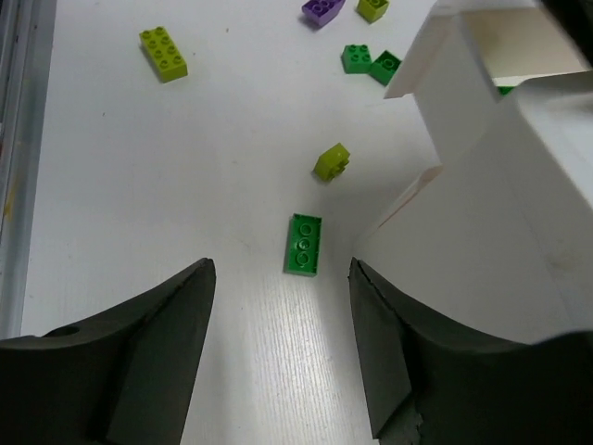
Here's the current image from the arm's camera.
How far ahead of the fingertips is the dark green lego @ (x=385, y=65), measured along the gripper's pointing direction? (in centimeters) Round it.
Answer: roughly 39 cm
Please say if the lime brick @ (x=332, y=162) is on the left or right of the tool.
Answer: right
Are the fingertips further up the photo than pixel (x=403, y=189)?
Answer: no
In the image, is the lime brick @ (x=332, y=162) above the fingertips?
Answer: yes
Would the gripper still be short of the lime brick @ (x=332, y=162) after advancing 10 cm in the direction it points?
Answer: yes
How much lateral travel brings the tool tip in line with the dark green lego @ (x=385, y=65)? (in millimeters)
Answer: 121 mm to the right
